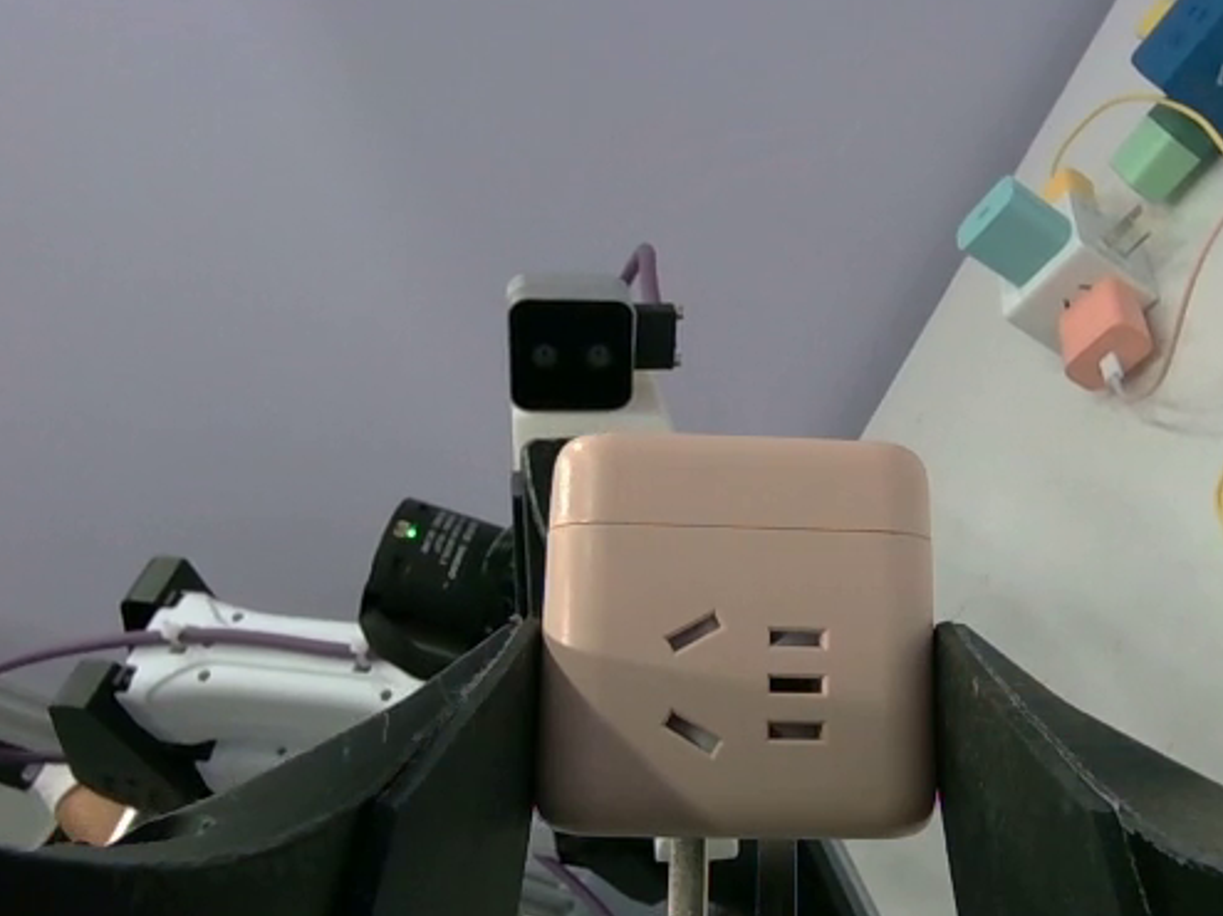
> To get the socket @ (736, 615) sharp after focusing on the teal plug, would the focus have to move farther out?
no
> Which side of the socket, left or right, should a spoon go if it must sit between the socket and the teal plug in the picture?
right
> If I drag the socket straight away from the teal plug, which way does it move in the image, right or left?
left
